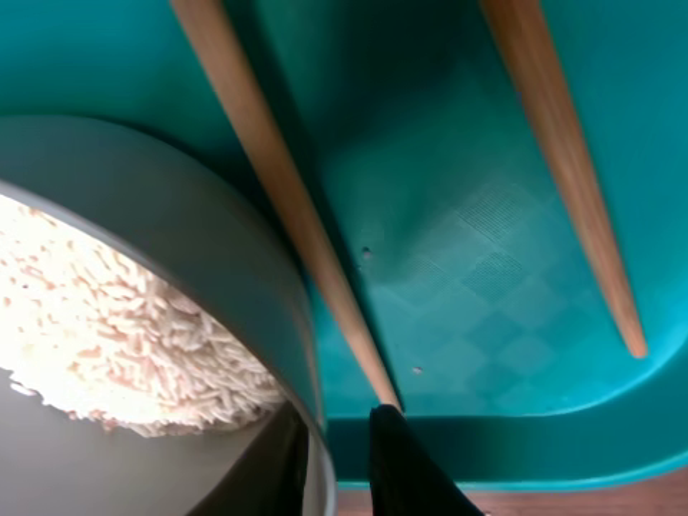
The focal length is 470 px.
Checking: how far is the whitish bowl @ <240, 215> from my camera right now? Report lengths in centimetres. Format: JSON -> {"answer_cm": 9.3}
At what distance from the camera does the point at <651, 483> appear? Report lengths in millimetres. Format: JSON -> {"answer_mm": 147}
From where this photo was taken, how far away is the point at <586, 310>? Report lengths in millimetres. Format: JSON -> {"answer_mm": 110}
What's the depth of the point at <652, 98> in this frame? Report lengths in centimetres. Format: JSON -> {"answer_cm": 8.4}
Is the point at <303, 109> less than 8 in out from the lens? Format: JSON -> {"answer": true}
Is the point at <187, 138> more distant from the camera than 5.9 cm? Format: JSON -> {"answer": true}
